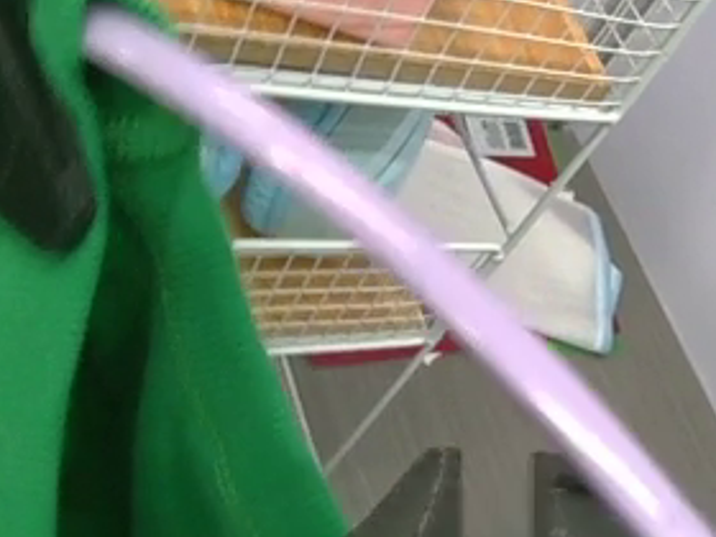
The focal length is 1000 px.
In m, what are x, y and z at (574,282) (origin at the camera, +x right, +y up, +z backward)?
(0.195, -0.012, -0.886)

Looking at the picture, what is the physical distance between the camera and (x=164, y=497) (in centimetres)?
17.3

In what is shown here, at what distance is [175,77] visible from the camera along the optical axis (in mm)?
138

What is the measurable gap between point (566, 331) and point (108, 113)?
74.1cm

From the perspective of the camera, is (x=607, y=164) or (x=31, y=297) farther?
(x=607, y=164)

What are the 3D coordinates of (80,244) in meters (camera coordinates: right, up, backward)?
(-0.041, 0.003, -0.160)

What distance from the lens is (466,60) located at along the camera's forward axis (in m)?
0.325

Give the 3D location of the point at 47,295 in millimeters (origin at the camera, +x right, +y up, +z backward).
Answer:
(-47, -4, -162)

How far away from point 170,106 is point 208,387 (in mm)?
43

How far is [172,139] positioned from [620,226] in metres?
0.881

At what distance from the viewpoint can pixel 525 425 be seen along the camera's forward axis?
79.3cm

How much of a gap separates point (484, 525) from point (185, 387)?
0.596m

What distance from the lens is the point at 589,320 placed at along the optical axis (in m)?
0.875

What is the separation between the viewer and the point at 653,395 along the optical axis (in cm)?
86.6

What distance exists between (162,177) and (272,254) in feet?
0.907

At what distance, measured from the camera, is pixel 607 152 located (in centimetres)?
100.4

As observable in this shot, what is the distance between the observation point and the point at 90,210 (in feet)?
0.515

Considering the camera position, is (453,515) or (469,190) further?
(469,190)

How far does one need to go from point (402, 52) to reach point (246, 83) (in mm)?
49

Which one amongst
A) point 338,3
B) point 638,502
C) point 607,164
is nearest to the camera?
point 638,502

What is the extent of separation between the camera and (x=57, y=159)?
0.500ft

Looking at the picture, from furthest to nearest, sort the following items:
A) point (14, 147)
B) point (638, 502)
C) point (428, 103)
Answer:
point (428, 103)
point (14, 147)
point (638, 502)

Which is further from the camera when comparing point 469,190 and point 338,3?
point 469,190
